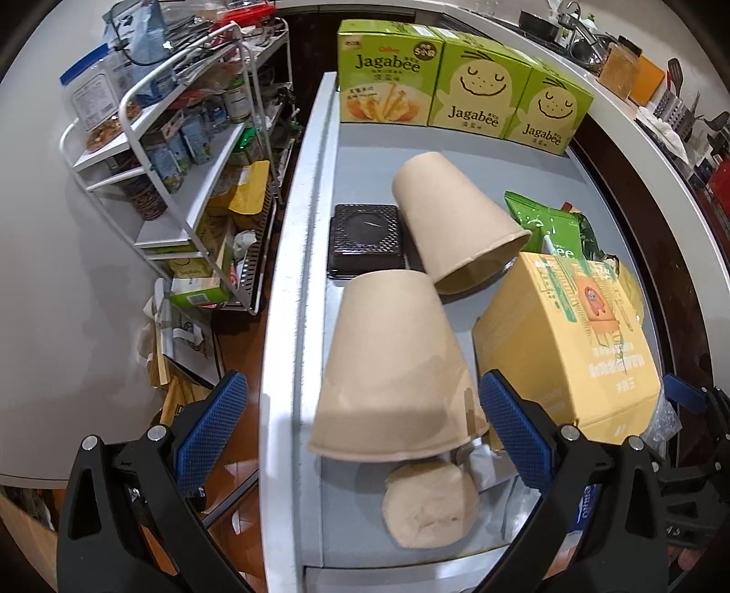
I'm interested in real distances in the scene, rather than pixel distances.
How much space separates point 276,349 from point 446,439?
0.10 m

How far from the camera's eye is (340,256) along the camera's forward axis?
0.18m

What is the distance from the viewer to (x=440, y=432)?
0.11 metres

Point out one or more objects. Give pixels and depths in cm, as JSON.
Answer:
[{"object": "yellow carton", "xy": [566, 347], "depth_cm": 8.8}]

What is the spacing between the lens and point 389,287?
13.2cm

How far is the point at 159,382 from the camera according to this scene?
503mm

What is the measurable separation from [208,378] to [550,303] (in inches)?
30.98

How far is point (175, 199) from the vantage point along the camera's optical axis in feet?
1.67

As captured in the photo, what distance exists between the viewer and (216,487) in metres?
0.67

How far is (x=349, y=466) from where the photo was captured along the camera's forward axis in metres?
0.14

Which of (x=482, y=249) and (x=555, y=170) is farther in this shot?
(x=555, y=170)

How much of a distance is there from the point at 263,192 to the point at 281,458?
73.9 cm

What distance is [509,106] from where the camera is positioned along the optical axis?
0.766 ft

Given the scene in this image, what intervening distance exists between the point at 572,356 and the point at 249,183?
831mm

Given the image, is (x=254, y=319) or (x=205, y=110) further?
(x=254, y=319)

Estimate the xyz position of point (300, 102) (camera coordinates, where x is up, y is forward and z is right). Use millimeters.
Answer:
(977, 1134, -307)

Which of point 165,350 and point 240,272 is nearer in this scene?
point 165,350

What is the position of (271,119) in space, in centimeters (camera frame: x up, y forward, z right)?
(61.9, 79.2, -31.5)
